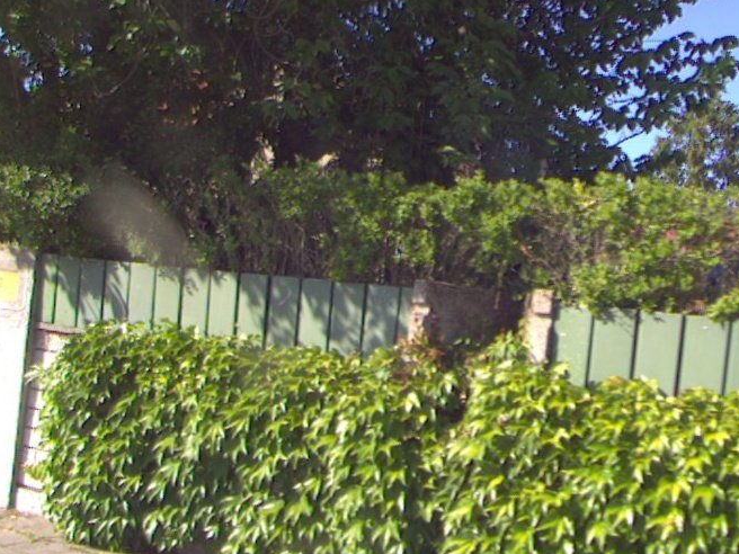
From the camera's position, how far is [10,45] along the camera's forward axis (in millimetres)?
7163

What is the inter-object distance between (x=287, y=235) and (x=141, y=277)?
1.03m

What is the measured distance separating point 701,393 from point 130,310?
3607 millimetres

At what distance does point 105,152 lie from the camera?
7859 mm

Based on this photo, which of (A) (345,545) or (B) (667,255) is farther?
(A) (345,545)

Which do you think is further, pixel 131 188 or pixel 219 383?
pixel 131 188

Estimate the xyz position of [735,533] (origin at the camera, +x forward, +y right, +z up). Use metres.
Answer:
(4.59, 1.55, -1.04)

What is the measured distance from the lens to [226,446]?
6.13 meters

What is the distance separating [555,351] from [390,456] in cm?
95

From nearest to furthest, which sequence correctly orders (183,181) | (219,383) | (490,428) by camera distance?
(490,428) → (219,383) → (183,181)

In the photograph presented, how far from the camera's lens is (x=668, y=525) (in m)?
4.61

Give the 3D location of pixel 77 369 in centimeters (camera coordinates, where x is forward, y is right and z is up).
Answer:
(679, -178, -55)

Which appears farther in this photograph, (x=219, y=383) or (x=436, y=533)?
(x=219, y=383)

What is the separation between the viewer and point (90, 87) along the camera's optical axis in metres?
7.54

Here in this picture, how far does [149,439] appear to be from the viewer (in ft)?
21.3

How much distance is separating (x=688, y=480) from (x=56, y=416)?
3.87m

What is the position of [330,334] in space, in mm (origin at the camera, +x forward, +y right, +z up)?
(6100, -207, -311)

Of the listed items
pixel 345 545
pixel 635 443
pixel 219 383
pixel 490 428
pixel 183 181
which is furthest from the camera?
pixel 183 181

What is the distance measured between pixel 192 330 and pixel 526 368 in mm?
2186

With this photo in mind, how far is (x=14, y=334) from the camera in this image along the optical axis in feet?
24.2

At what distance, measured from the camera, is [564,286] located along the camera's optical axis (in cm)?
543

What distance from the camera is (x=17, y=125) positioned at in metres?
7.27

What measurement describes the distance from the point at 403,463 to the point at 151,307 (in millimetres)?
2164
